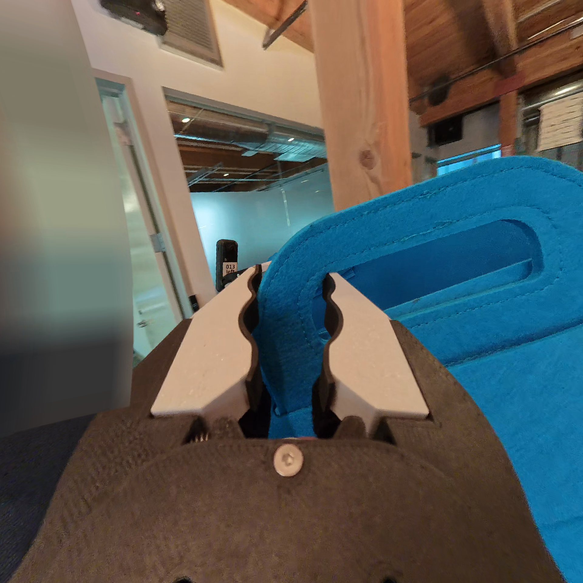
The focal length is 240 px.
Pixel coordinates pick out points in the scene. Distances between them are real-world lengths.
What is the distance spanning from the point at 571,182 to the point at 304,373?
15.1cm

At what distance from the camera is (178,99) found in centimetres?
153.8

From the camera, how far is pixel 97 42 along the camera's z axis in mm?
1208

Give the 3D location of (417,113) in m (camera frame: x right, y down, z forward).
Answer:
(2.240, -3.167, 4.343)

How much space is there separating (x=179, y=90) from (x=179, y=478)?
6.679 ft

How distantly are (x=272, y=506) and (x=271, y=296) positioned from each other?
87 mm

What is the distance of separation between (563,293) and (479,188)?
0.074 metres

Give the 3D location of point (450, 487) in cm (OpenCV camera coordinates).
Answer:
(3.0, 3.7, 4.6)

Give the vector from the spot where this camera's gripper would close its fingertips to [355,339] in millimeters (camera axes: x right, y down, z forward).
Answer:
(21, 31, -69)

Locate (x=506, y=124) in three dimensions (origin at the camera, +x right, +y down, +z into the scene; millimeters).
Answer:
(3300, -2560, 3746)

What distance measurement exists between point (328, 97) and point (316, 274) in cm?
75.3

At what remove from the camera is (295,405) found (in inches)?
5.51

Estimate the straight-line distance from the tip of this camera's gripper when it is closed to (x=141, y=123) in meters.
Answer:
1.729

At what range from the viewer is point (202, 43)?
1.546 metres

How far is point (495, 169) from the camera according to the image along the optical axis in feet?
0.356

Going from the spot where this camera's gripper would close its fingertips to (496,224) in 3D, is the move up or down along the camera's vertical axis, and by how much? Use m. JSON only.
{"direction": "up", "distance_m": 0.048}

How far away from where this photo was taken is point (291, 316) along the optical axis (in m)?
0.125

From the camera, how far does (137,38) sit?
1.323 meters

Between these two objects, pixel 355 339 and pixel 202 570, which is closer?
pixel 202 570

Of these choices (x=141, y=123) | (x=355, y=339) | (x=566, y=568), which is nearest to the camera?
(x=355, y=339)

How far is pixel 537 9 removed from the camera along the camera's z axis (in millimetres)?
2789

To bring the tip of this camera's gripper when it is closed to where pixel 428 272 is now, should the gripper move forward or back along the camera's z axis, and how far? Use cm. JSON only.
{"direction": "forward", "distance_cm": 12.0}

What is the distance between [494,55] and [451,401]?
566.5 centimetres

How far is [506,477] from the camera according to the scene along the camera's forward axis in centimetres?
5.1

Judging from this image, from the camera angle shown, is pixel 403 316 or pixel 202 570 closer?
pixel 202 570

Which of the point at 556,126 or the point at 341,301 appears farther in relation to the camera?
the point at 556,126

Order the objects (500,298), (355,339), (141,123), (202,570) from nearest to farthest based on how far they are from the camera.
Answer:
(202,570) < (355,339) < (500,298) < (141,123)
